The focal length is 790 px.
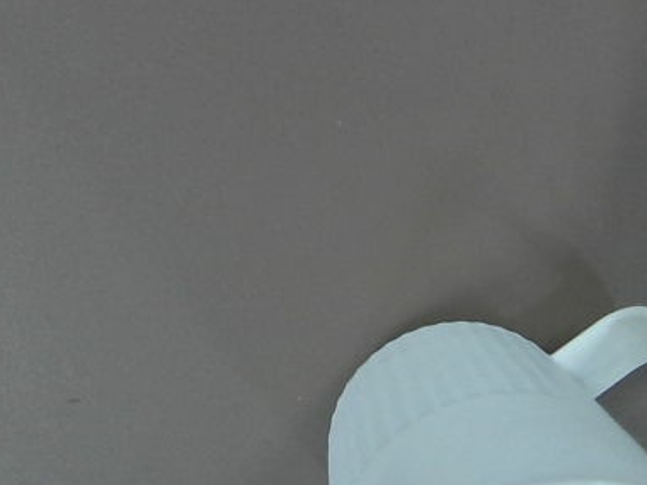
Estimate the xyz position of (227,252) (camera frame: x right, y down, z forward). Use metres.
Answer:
(-0.028, 0.003, 0.232)

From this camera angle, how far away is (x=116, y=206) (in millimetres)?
230

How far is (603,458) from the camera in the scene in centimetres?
15.1

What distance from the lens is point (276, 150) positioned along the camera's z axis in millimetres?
225

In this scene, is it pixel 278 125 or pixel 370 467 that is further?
pixel 278 125

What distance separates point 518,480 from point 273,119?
0.123m

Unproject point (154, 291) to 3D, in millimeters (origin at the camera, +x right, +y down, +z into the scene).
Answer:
(-50, 14, 235)

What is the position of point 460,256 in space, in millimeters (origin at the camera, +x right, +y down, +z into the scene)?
(40, 4, 231)

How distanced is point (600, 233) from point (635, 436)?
65 mm

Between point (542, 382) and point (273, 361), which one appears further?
point (273, 361)

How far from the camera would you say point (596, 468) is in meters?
0.146

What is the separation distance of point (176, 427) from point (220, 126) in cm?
9.3

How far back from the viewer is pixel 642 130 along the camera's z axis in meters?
0.222

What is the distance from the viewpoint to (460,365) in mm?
195

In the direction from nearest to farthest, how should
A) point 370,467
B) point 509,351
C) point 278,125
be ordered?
1. point 370,467
2. point 509,351
3. point 278,125

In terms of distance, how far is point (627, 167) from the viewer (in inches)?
8.84

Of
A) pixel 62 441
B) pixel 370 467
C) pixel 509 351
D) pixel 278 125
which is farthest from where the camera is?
pixel 62 441

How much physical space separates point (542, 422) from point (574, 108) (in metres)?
0.100

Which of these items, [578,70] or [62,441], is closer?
[578,70]

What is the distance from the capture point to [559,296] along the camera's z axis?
0.234 meters

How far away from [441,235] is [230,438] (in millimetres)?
89

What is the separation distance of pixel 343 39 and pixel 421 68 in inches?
0.92

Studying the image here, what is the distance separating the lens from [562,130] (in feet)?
0.730
